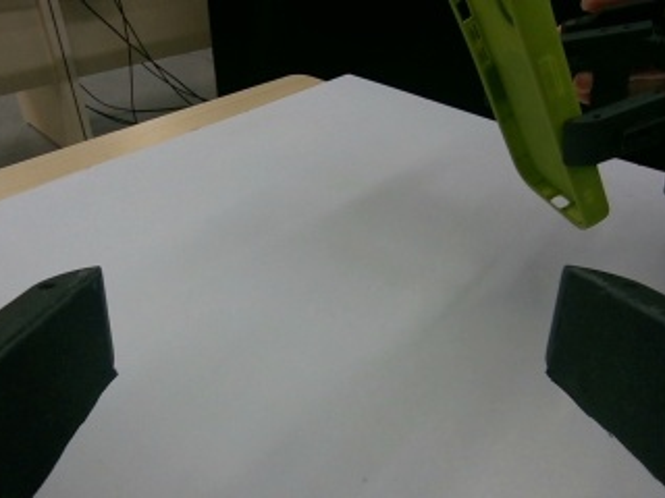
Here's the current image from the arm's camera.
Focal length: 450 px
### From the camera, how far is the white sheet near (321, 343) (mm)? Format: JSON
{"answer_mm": 272}

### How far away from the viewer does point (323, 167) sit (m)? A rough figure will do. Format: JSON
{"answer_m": 0.44}

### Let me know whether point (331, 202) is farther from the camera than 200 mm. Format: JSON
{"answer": true}

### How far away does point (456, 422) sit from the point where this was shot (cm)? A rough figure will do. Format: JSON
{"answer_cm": 24}

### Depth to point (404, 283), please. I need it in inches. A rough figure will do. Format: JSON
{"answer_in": 13}

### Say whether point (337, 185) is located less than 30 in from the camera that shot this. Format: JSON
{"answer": true}

